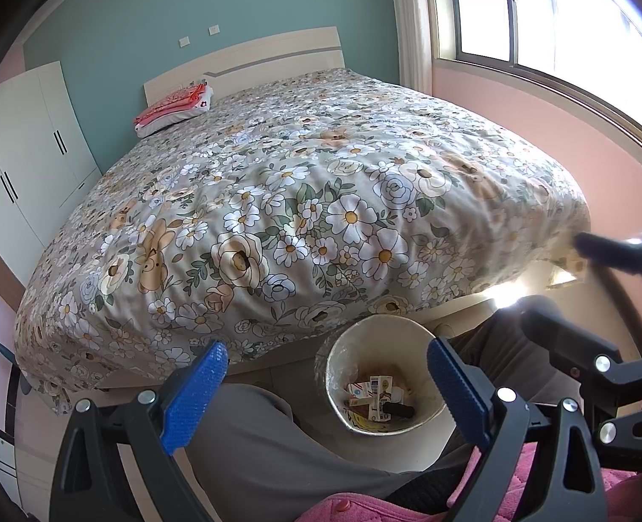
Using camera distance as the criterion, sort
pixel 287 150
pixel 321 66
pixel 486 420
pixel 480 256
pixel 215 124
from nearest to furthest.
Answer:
pixel 486 420 < pixel 480 256 < pixel 287 150 < pixel 215 124 < pixel 321 66

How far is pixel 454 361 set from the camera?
86 mm

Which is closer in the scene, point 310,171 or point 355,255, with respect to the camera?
point 355,255

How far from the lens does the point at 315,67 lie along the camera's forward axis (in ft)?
5.976

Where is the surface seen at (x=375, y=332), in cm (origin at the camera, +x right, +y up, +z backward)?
(11.9, -15.7, -54.8)

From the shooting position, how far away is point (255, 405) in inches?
12.81

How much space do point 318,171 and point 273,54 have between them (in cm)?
208.7

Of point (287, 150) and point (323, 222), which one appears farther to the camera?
point (287, 150)

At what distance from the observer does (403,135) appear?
0.552 meters

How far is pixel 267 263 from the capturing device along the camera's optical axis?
0.379 m

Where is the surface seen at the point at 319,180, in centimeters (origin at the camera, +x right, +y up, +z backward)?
(-0.3, 13.5, -41.8)

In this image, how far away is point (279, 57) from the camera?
1.714 metres

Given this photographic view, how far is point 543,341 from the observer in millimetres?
81

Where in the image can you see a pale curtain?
[415, 40]

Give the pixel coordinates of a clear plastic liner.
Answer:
(415, 341)

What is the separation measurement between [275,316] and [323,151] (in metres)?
0.359

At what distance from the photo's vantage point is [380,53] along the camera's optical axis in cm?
178.4

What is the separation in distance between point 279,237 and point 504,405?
0.355m

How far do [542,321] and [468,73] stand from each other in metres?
1.960
